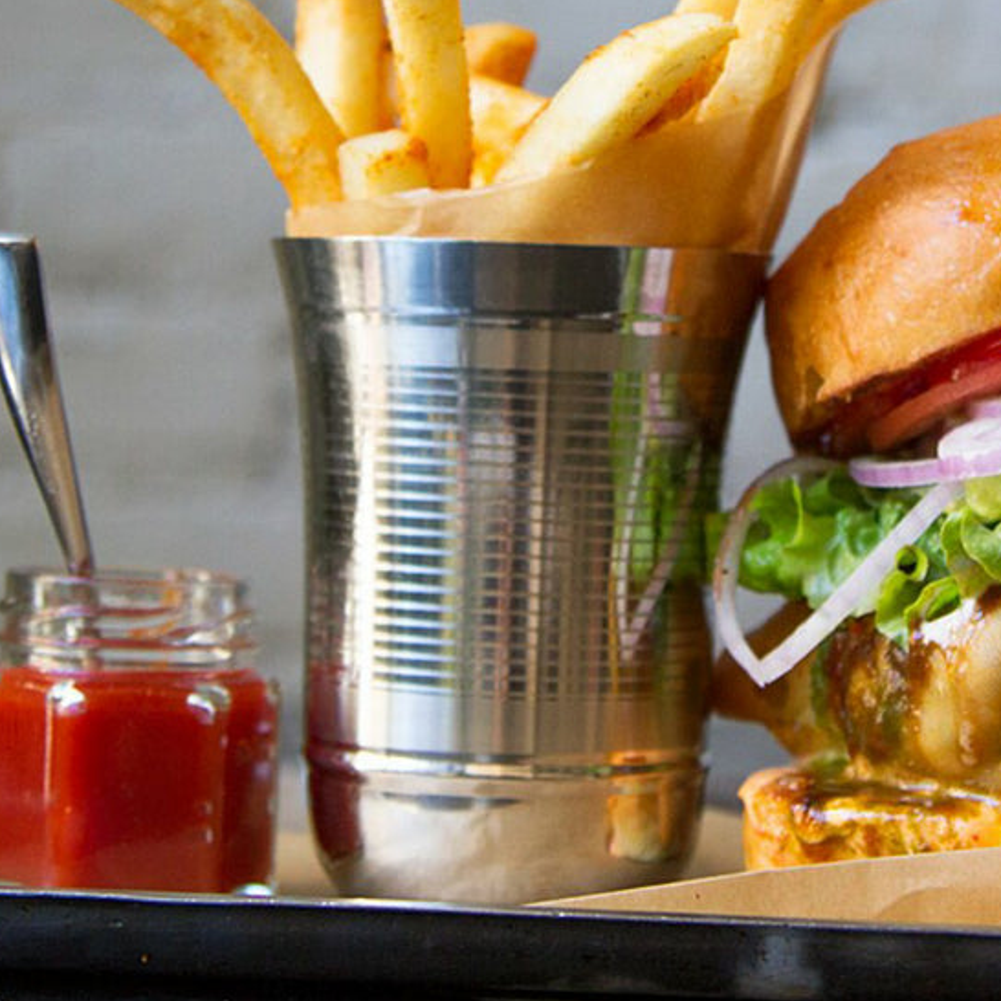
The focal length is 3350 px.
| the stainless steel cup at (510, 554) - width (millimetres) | 70 |
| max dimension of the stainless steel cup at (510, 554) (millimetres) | 113 |
